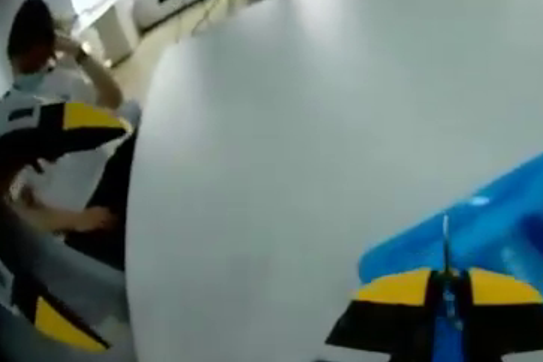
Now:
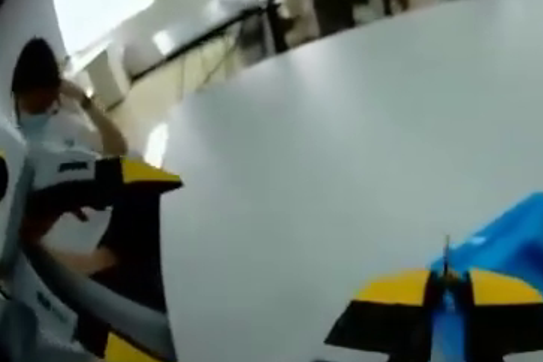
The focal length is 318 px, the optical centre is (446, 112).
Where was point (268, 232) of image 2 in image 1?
[243, 180]
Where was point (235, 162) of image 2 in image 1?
[220, 104]
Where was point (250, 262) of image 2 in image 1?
[220, 213]
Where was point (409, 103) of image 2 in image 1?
[412, 44]
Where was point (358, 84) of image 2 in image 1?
[359, 23]
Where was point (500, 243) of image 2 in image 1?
[502, 209]
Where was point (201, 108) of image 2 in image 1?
[195, 50]
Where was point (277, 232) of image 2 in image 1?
[252, 180]
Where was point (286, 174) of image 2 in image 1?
[270, 116]
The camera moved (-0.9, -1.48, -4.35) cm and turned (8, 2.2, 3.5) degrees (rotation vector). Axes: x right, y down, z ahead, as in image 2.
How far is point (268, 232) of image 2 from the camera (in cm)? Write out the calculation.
In image 1: (243, 180)
Lens distortion: too large to triangulate
Depth: about 25.6 cm
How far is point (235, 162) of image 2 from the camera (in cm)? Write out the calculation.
In image 1: (220, 104)
Lens distortion: too large to triangulate
Depth: about 33.8 cm
